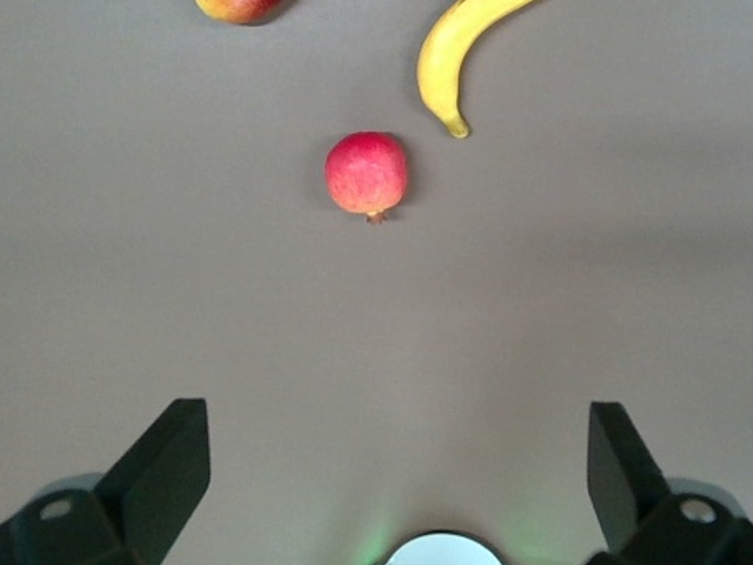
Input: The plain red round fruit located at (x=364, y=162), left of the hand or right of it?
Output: Left
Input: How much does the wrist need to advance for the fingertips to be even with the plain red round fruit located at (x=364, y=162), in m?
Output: 0.428 m
